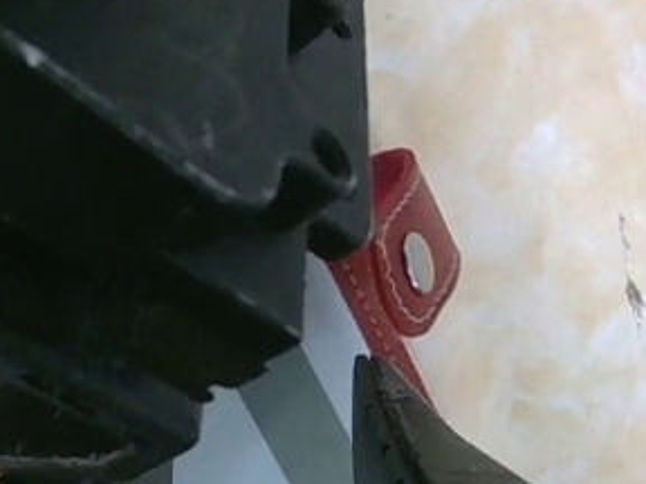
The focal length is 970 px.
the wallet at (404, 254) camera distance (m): 0.156
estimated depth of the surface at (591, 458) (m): 0.213
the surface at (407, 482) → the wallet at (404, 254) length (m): 0.065
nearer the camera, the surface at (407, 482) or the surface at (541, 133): surface at (407, 482)
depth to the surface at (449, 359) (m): 0.194
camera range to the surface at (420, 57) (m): 0.187
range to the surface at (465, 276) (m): 0.195
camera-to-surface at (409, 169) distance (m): 0.163
